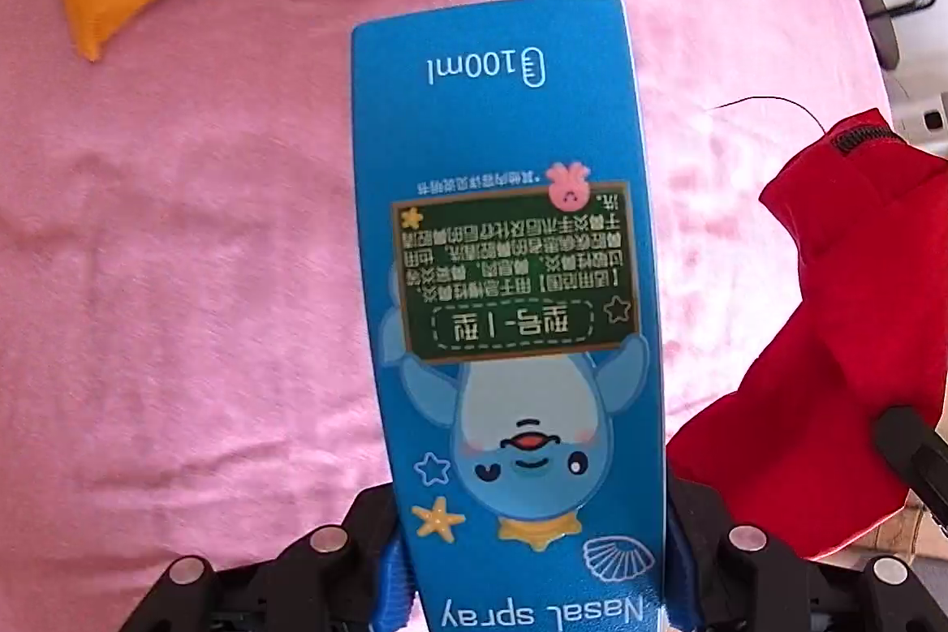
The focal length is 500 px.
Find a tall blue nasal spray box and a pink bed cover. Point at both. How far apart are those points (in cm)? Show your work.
Tall blue nasal spray box: pixel (502, 191), depth ≈ 7.3 cm
Pink bed cover: pixel (127, 345), depth ≈ 19.2 cm
Difference in the image plane ≈ 20.7 cm
Depth difference = 19.2 - 7.3 = 11.9 cm
Distance = √(difference in the image plane² + depth difference²) = √(20.7² + 11.9²) = 23.9 cm
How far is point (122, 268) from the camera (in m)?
0.192
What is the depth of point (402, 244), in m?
0.074
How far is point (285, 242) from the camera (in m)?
0.239
